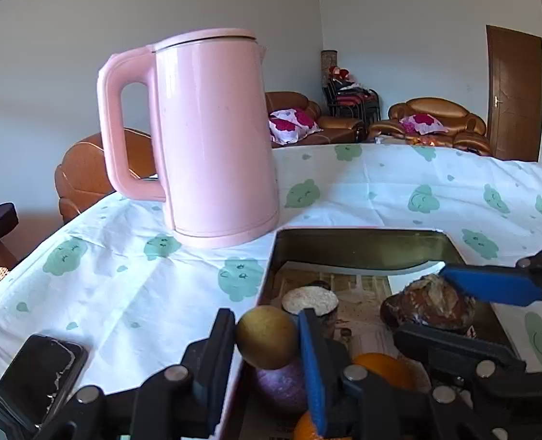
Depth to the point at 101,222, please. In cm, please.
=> The depth is 33.8 cm.
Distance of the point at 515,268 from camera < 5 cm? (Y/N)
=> N
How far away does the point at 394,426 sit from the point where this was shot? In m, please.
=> Somewhere near 0.053 m.
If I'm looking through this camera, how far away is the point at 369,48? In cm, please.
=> It's 377.5 cm away.
